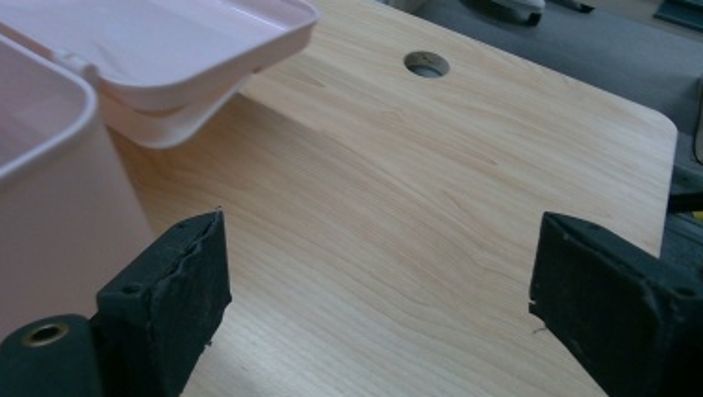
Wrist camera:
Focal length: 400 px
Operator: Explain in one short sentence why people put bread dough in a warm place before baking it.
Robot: Warmth helps the yeast work faster so the dough rises.
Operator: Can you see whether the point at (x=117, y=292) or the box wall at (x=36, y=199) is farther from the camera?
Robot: The box wall at (x=36, y=199) is the farther one.
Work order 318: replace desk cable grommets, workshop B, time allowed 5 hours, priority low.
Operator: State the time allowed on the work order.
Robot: 5 hours
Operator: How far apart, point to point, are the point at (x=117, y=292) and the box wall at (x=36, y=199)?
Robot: 13.5 centimetres or so.
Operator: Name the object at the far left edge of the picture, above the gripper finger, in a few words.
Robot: A pale pink box with an open lid
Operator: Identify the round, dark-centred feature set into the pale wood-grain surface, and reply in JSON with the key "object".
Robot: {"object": "round hole in the tabletop"}
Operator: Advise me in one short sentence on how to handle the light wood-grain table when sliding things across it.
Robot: Lift items rather than dragging them, so the tabletop doesn't get scratched.
